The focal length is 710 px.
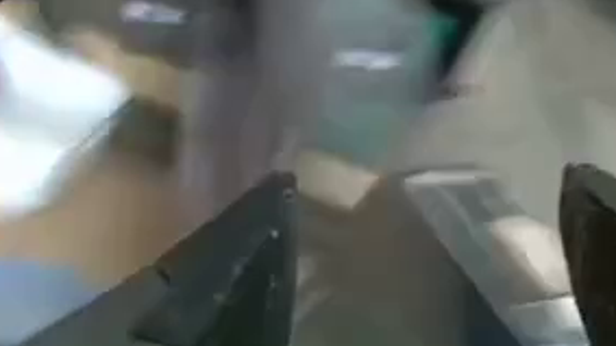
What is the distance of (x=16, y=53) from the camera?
71.4cm

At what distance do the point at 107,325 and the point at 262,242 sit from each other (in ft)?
0.073

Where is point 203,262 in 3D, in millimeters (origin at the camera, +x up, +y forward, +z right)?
(-9, 76, -11)

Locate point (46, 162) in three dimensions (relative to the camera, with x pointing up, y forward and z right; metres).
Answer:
(0.011, 0.636, -0.228)

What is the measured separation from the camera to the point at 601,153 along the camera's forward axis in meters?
3.570

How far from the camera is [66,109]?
2.373 ft

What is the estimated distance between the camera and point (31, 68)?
71.3 cm

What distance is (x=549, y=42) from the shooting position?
4580mm

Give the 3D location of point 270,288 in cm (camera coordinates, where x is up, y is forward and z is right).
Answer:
(-1.4, 8.8, -0.4)

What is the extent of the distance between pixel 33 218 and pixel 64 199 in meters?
0.041

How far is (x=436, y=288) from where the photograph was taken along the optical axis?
565mm

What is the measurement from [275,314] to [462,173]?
0.599 m

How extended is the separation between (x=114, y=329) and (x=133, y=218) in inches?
26.51

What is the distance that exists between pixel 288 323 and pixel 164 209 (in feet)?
2.176

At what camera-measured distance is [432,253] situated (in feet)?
1.883

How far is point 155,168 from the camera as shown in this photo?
774 millimetres

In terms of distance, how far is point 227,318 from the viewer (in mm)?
72

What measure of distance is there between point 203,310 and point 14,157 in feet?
1.994
